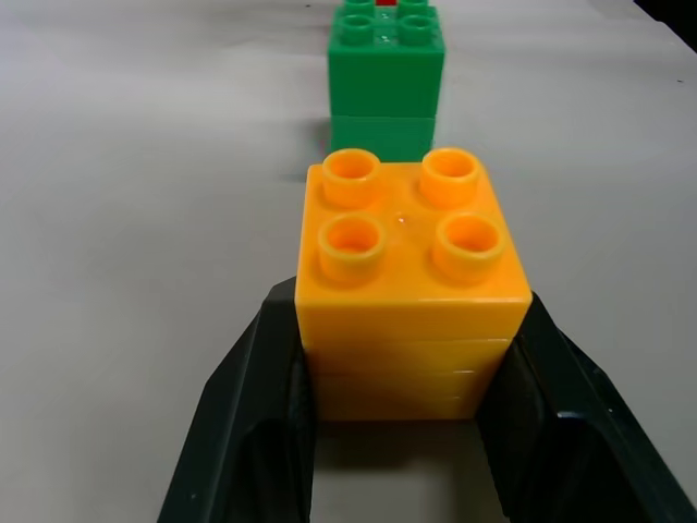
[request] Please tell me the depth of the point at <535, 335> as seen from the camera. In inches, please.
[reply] About 2.7in.
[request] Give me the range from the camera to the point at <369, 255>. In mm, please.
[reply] Close to 61mm.
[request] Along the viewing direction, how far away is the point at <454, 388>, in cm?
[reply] That's 7.6cm.
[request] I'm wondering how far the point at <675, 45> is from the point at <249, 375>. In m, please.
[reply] 0.253m or so.
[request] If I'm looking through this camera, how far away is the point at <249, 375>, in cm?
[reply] 6.1cm, roughly.
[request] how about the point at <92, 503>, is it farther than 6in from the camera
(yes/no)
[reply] no
